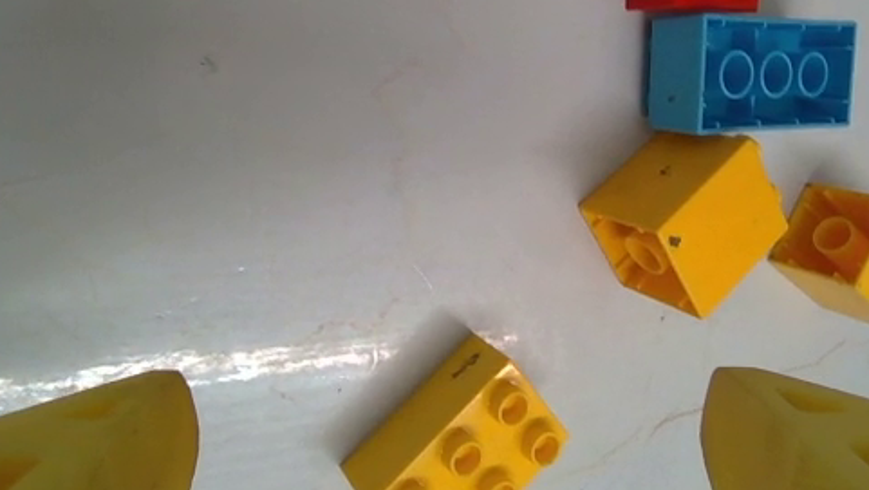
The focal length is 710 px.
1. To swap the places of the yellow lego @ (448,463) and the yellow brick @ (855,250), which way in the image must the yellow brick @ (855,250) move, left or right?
Left
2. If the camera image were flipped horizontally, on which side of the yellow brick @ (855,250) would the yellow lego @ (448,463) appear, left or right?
Right
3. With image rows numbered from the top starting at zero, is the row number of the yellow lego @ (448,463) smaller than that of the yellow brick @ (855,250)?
No
